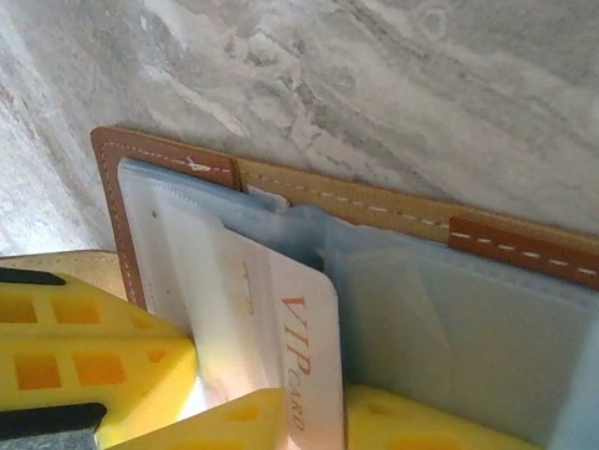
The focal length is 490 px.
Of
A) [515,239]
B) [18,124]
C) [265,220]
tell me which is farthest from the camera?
[18,124]

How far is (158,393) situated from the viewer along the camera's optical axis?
0.347 ft

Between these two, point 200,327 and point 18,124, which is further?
point 18,124

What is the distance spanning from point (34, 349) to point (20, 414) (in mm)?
17

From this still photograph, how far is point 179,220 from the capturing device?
10.8cm

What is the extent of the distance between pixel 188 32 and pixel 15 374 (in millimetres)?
72

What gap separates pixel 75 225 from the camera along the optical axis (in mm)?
175

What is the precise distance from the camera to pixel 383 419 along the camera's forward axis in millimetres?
75

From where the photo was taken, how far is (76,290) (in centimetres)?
12.1

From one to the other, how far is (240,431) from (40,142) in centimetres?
14.0

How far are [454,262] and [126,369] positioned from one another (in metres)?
0.075

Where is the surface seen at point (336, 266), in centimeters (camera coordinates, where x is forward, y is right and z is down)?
(8.1, 0.6, 0.7)

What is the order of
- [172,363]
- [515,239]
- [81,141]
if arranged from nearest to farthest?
[515,239]
[172,363]
[81,141]

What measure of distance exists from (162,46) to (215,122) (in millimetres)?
20

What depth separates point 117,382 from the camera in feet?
0.338

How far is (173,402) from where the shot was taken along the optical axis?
0.375 ft

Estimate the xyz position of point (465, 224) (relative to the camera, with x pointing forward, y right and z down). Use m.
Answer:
(0.065, 0.022, 0.000)

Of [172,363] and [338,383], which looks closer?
[338,383]

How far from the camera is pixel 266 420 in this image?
0.249 feet

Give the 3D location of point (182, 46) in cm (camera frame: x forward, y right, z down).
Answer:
(9.6, -2.3, -3.5)

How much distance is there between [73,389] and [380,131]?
75 mm

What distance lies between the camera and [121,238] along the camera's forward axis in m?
0.137
